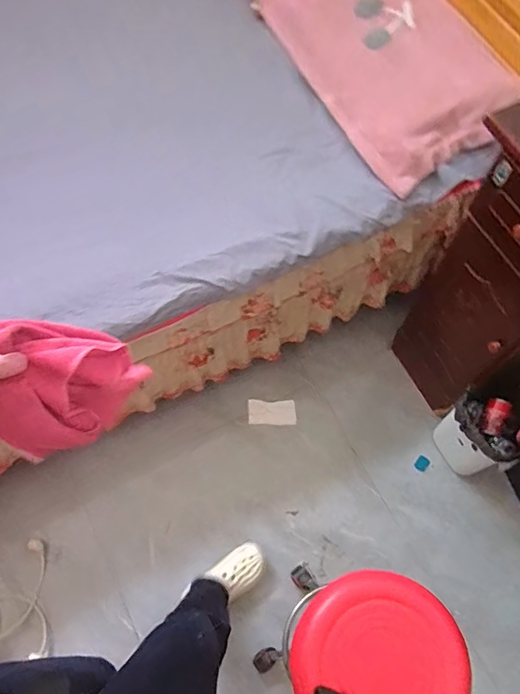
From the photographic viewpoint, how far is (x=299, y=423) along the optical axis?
1.440m

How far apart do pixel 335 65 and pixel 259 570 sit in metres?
1.401

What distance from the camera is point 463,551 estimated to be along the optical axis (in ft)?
3.919

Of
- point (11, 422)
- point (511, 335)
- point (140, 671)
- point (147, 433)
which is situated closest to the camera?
point (11, 422)

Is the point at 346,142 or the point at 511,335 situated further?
the point at 346,142

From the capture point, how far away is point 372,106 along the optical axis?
1.338 metres

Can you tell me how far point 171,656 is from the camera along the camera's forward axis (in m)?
0.646

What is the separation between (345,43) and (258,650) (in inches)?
65.75

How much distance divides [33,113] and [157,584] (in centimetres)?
143.5

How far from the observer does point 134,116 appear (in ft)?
5.180

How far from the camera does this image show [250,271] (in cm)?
113.6

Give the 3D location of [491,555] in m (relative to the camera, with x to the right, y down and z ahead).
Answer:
(0.655, 0.594, 1.195)

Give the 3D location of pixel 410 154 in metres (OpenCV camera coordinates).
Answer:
(0.378, -0.459, 1.250)

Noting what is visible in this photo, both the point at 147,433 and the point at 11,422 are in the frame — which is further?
the point at 147,433

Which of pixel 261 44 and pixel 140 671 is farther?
pixel 261 44

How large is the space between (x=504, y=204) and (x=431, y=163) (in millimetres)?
284

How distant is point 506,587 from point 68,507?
1.329 meters

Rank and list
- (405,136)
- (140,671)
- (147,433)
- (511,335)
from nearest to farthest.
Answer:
1. (140,671)
2. (511,335)
3. (405,136)
4. (147,433)

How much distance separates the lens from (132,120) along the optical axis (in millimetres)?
1602

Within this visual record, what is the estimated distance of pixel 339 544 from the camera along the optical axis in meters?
1.252

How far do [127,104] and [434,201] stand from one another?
3.197ft

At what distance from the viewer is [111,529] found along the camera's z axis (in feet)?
4.250

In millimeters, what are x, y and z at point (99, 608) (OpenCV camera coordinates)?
(-447, 727, 1164)
